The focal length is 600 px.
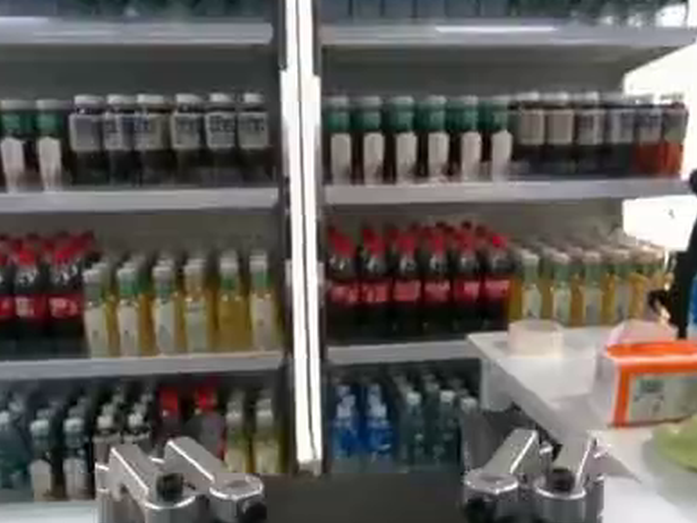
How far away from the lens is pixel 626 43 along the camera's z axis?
55.30 inches

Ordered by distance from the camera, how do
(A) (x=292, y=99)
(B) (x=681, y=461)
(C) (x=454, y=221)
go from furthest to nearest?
(C) (x=454, y=221)
(A) (x=292, y=99)
(B) (x=681, y=461)

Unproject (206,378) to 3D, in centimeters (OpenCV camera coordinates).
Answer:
(-36.0, 29.7, 147.9)

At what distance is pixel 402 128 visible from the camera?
134.7 cm

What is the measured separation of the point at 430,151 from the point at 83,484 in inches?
42.85

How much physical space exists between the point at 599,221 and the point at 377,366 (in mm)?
796

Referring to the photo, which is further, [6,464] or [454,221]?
[454,221]

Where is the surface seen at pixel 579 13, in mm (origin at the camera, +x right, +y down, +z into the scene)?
(532, -571, 1414)

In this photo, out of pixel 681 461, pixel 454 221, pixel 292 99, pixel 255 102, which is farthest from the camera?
pixel 454 221

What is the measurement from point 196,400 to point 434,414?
55.9 centimetres

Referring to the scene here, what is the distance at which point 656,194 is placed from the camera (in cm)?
141.8

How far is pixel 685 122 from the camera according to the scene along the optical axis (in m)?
1.423

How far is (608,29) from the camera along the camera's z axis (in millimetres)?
1388

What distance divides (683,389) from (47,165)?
1.235m

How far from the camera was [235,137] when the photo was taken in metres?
1.313

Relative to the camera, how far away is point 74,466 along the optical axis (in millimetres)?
1294

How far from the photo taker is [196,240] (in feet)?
5.350

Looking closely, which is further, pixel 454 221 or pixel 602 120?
pixel 454 221

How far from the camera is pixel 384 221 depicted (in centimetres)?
164.8

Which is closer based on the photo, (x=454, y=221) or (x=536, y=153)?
(x=536, y=153)

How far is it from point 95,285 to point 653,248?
4.353ft

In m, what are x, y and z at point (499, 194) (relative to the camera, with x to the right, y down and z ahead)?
(0.337, -0.149, 1.354)

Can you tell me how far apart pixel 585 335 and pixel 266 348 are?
0.674m
